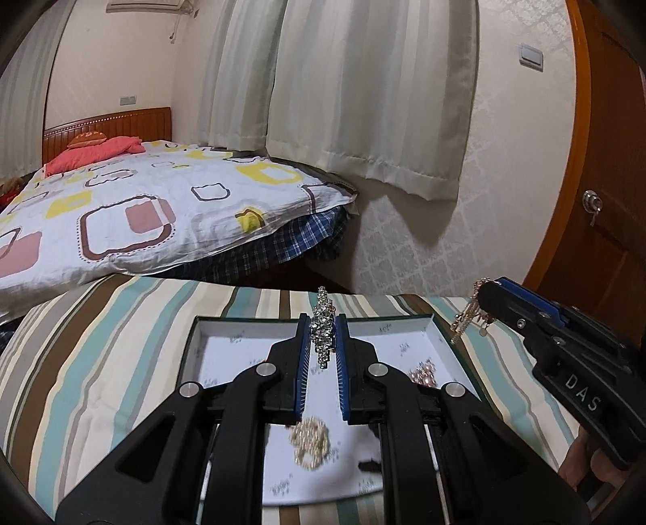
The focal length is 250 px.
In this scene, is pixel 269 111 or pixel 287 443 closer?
pixel 287 443

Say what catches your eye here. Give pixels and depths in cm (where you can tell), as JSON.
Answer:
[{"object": "wooden door", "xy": [606, 181]}, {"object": "chain", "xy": [468, 318]}, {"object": "bed", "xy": [133, 210], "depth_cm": 47.9}, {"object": "striped cloth", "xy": [101, 363]}, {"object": "shallow box", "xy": [200, 328], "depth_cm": 27.1}]

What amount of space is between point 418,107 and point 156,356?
32.46 inches

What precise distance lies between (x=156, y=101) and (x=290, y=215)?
2263 mm

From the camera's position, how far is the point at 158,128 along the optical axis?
1742mm

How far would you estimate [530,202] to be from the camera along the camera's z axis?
552 millimetres

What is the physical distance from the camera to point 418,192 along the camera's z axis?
699 mm

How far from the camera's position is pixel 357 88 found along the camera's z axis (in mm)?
683

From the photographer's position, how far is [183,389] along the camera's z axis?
6.3 cm

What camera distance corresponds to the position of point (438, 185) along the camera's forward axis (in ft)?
2.167

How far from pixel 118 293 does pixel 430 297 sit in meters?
0.583

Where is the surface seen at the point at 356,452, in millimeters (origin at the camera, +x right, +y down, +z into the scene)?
(33, 184, 185)

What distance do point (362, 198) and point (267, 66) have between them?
0.786m

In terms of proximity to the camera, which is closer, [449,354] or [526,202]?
[449,354]

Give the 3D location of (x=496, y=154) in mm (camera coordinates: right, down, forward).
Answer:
(536, -327, 578)

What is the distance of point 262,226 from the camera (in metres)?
0.656

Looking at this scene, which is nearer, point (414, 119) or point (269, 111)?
point (414, 119)

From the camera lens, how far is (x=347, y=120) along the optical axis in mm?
739
